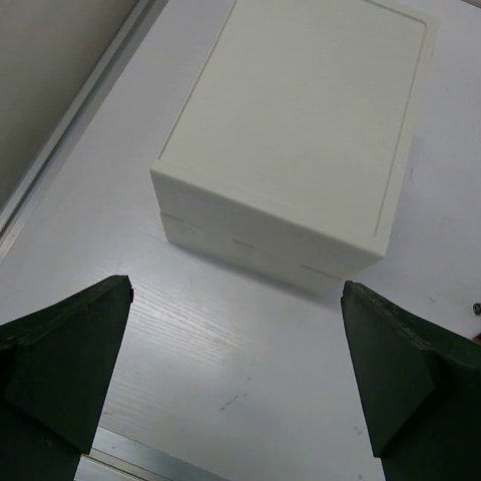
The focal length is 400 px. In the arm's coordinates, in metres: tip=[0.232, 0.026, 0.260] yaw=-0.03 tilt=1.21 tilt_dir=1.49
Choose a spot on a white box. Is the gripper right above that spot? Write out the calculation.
White box: at (280, 167)
Where the gripper would land: (209, 342)
Gap right in the picture ≈ 0.038 m
Gap up in the picture ≈ 0.105 m
Picture right, in the arm's axes = (cos(yaw), sin(yaw)) = (cos(-0.03), sin(-0.03)) = (1.000, -0.030)
Picture up, in the arm's axes = (-sin(yaw), cos(yaw)) = (0.030, 1.000)
Move = gap right × picture right + gap up × picture up = 0.038 × (1.000, -0.030) + 0.105 × (0.030, 1.000) = (0.041, 0.104) m
Goal = tip + move = (0.232, 0.026) + (0.041, 0.104) = (0.273, 0.130) m
Length of the move = √(0.041² + 0.104²) = 0.112 m
Lined up (within 0.02 m)? 0.112 ≥ 0.02, so no
